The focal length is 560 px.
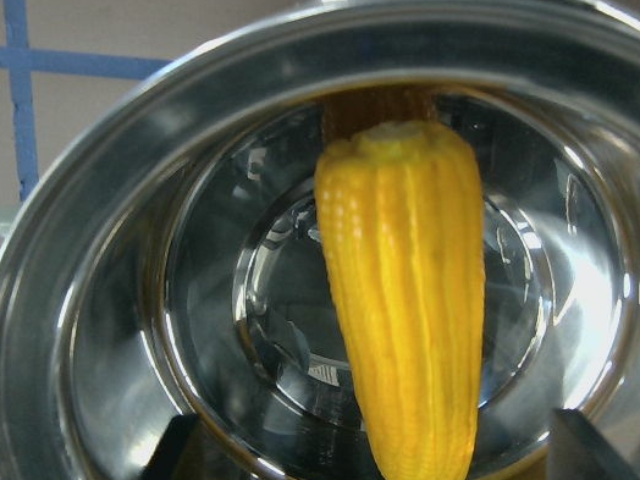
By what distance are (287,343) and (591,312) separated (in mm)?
130

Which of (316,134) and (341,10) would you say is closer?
(341,10)

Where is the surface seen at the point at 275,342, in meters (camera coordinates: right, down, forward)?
(-0.020, 0.047, 0.260)

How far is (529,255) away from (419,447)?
0.091m

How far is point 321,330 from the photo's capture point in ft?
0.853

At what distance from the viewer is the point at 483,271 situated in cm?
18.8

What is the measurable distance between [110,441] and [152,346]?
41 mm

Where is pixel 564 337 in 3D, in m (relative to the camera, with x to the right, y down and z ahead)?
(0.104, 0.042, 0.240)

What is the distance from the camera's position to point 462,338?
18.9cm

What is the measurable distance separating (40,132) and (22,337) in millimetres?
148

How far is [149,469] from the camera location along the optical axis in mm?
120

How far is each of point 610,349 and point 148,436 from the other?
0.182 metres

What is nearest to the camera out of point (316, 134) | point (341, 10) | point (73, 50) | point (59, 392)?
point (341, 10)

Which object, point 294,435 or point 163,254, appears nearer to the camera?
point 163,254

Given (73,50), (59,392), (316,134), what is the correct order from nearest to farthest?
1. (59,392)
2. (316,134)
3. (73,50)

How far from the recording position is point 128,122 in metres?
0.125

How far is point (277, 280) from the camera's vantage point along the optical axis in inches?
9.89

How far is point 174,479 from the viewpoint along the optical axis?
0.121 metres

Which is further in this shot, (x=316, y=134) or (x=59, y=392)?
(x=316, y=134)

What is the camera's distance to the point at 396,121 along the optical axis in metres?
0.169

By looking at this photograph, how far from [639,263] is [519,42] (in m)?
0.120

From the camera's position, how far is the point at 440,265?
0.177 m

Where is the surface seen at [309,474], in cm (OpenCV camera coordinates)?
(-0.5, 10.5, 25.7)
